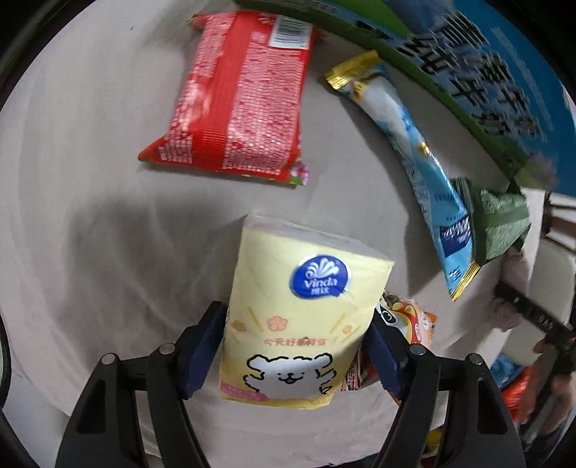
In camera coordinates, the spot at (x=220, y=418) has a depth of 0.124 m.
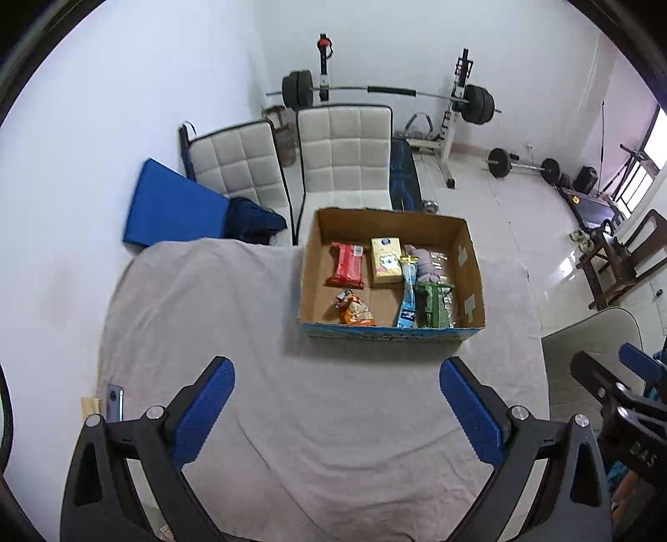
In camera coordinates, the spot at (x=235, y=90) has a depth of 1.086 m.
